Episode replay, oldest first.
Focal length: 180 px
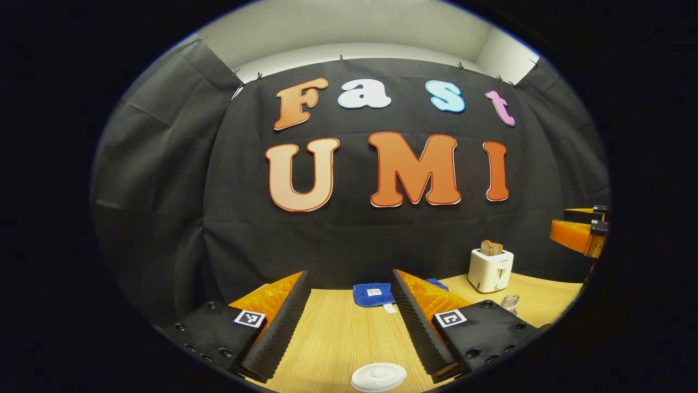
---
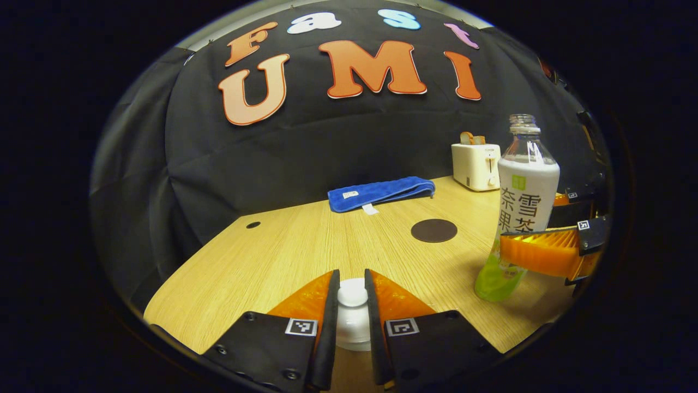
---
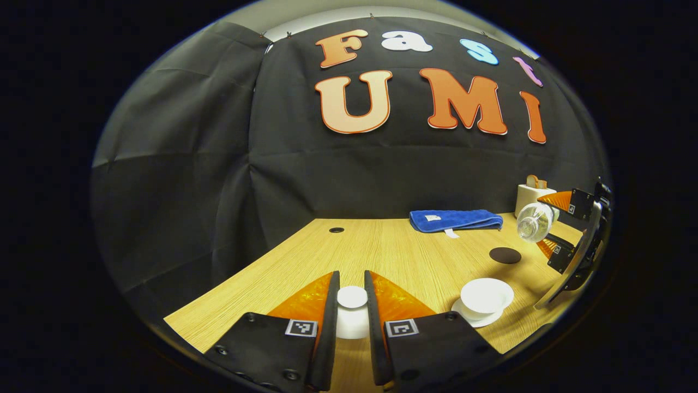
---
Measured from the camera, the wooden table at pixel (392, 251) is 45.1 centimetres away.
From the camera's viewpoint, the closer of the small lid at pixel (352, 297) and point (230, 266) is the small lid at pixel (352, 297).
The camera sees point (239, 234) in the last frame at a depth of 58.4 centimetres.
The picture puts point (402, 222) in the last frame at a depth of 68.4 centimetres.
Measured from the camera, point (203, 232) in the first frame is 56.9 centimetres away.
